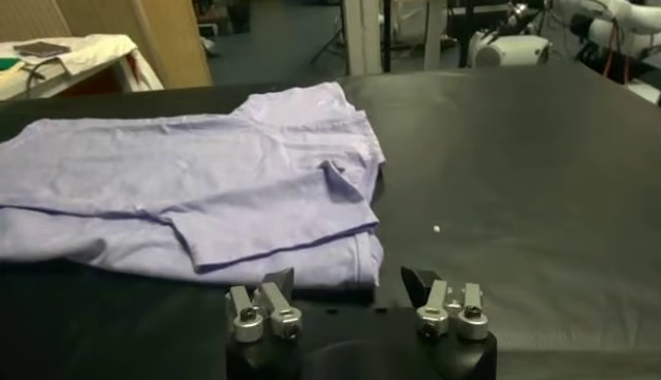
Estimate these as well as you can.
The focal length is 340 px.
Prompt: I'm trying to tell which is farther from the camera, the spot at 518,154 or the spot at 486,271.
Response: the spot at 518,154

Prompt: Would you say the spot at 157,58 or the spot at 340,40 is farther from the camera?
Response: the spot at 340,40

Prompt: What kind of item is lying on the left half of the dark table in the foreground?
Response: A folded garment

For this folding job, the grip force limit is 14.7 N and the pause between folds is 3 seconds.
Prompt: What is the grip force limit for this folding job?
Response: 14.7 N

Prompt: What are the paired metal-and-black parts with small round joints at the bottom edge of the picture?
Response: They are the robot's gripper fingers.

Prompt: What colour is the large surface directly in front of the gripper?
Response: The surface is black.

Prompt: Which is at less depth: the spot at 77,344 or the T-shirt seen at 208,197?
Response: the spot at 77,344

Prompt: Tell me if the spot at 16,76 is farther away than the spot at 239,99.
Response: yes

